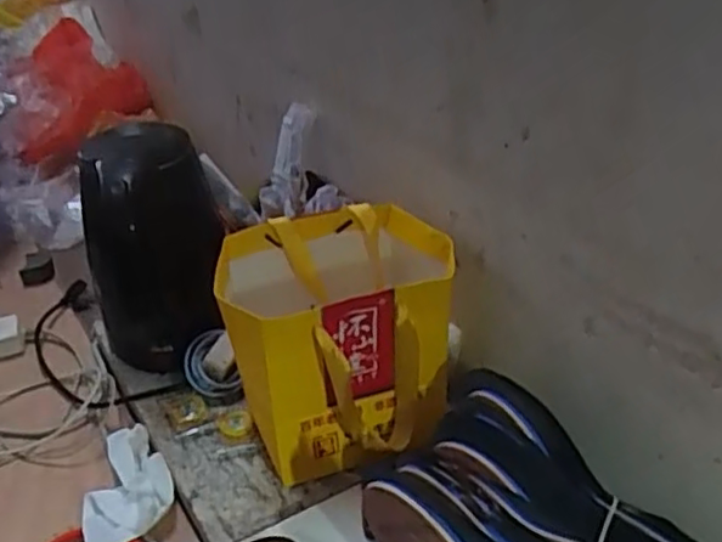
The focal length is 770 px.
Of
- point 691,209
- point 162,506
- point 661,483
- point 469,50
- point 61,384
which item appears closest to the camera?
point 691,209

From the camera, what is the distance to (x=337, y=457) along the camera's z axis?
2.390 feet

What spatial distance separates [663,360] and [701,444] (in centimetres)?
6.4

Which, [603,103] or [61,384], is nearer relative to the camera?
[603,103]

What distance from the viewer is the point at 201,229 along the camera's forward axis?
2.519 ft

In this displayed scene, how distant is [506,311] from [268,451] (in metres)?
0.26

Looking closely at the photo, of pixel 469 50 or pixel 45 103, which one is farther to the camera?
pixel 45 103

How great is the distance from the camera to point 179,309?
803 mm

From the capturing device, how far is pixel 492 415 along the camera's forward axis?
0.60m

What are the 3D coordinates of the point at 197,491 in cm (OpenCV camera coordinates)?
(-15.5, 21.0, 72.7)

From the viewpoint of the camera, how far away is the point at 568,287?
614 millimetres

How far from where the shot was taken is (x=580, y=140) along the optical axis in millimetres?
553

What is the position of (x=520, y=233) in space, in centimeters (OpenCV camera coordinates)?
(13.4, -3.1, 64.3)

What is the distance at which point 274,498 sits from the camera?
719 millimetres

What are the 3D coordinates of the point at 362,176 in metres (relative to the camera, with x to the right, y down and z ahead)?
(0.002, -0.108, 0.889)

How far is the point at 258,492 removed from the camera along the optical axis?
72.1cm

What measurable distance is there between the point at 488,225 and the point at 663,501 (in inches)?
10.39

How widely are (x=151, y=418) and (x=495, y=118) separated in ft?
1.53

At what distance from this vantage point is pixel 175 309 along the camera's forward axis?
0.80 metres

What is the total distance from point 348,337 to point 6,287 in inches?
25.21

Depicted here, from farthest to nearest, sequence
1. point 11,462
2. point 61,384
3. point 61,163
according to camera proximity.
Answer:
point 61,163 > point 61,384 > point 11,462

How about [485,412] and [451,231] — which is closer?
[485,412]

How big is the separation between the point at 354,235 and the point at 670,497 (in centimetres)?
37.5
